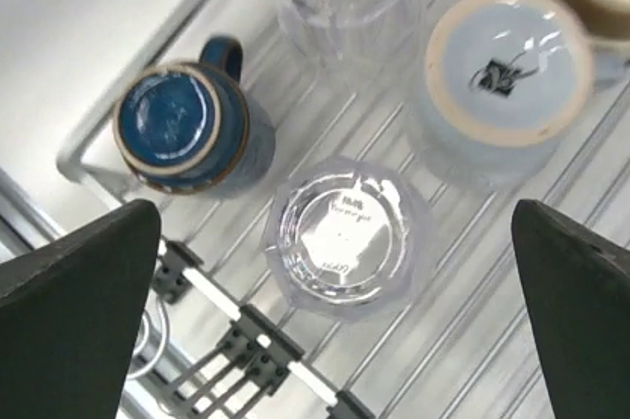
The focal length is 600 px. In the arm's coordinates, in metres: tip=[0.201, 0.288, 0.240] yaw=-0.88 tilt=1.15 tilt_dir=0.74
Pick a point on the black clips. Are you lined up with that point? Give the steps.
Black clips: pixel (237, 345)
Where the gripper would land if lowered straight down: (363, 243)
Error right in the image ≈ -0.073 m
Error up in the image ≈ -0.044 m
Image right, in the arm's axes = (cos(yaw), sin(yaw)) = (cos(-0.88), sin(-0.88)) = (0.637, -0.771)
Image up, in the arm's axes = (-sin(yaw), cos(yaw)) = (0.771, 0.637)
Move = error right × image right + error up × image up = -0.073 × (0.637, -0.771) + (-0.044) × (0.771, 0.637) = (-0.080, 0.028) m
Target = tip + move = (0.201, 0.288) + (-0.080, 0.028) = (0.121, 0.316) m
Length of the move = √((-0.080)² + 0.028²) = 0.085 m
Lined up (within 0.02 m)? 0.085 ≥ 0.02, so no
